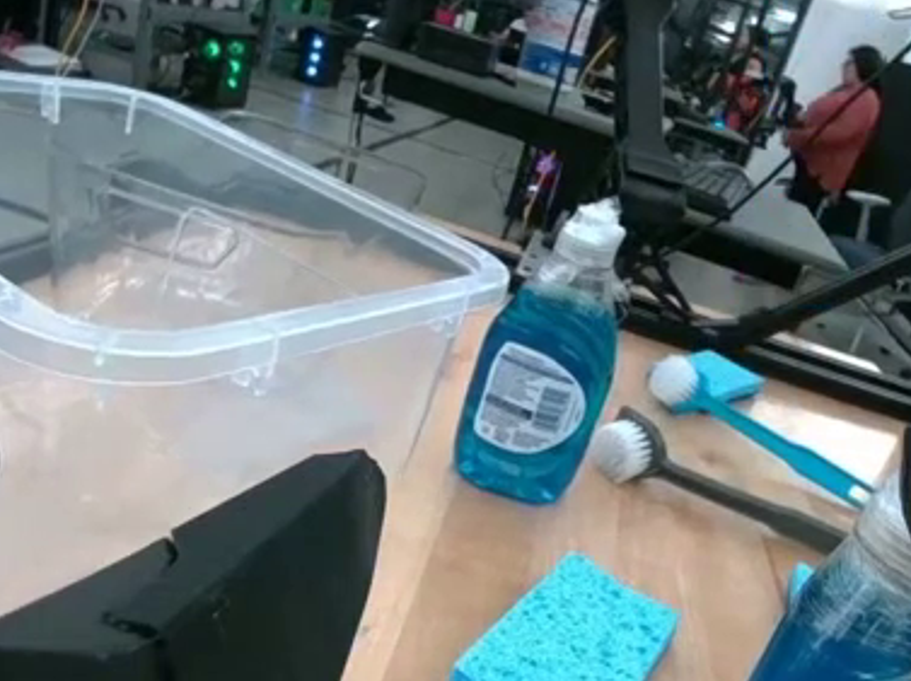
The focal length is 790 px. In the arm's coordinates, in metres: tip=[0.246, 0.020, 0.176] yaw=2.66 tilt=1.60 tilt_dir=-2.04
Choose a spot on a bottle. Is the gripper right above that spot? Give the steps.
Bottle: at (542, 377)
Where the gripper would land: below the picture
Offset right in the picture ≈ 0.011 m
Offset up in the picture ≈ 0.280 m
Picture right, in the arm's axes = (cos(yaw), sin(yaw)) = (cos(2.66), sin(2.66)) = (-0.886, 0.463)
Picture up, in the arm's axes = (-sin(yaw), cos(yaw)) = (-0.463, -0.886)
Move = offset right × picture right + offset up × picture up = 0.011 × (-0.886, 0.463) + 0.280 × (-0.463, -0.886) = (-0.139, -0.243) m
Target = tip + move = (0.246, 0.020) + (-0.139, -0.243) = (0.107, -0.223) m
Distance to move = √((-0.139)² + (-0.243)²) = 0.280 m
Lined up (within 0.02 m)? 0.280 ≥ 0.02, so no
